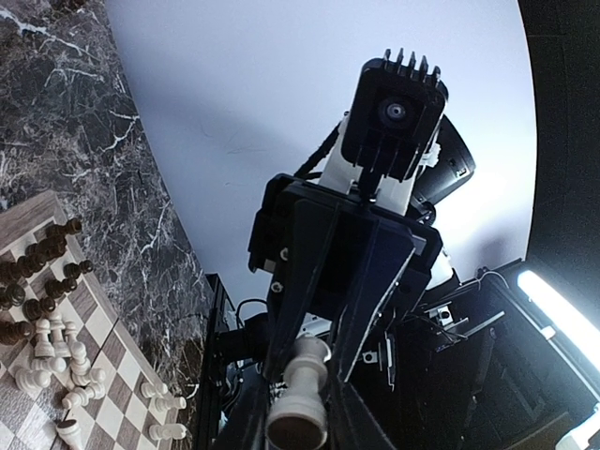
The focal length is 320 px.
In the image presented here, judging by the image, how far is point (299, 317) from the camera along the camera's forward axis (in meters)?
0.115

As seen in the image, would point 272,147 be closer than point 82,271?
No

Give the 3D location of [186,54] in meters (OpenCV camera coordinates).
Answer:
(-0.214, -0.347, 0.565)

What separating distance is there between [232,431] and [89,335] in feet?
0.781

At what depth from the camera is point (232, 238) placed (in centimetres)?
73.6

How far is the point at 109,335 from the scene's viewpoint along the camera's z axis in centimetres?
26.0

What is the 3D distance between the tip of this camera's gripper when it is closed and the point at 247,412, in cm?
2.4

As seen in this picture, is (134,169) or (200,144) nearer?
(134,169)

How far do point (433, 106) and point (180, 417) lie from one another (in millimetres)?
449

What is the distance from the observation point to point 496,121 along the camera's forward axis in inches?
26.87

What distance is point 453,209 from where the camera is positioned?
77.2 cm

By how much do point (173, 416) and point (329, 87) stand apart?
0.635 m

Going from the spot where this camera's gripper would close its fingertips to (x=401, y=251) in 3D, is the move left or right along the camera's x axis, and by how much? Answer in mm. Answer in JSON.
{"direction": "right", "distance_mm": 47}

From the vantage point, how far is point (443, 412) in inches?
146.86

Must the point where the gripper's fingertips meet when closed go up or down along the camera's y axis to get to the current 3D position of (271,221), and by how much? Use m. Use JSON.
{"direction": "up", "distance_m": 0.057}

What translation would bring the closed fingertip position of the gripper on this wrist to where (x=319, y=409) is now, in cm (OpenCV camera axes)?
(0.5, -0.4, -1.3)

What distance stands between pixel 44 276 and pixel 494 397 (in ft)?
14.912

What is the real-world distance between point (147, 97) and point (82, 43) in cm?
23.5

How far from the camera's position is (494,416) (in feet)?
9.972

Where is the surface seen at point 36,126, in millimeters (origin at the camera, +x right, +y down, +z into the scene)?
(-262, -103, 246)

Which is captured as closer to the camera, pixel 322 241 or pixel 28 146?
pixel 322 241

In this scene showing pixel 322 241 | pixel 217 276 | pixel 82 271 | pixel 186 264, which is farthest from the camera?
pixel 217 276

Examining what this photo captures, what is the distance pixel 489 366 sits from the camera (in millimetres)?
3363

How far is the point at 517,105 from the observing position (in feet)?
2.191

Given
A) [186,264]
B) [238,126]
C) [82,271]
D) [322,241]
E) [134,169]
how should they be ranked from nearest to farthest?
[322,241] < [82,271] < [134,169] < [186,264] < [238,126]

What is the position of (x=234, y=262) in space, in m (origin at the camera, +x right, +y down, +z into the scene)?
(-0.137, 0.085, 0.764)

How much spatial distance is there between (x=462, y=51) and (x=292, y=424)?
81.1cm
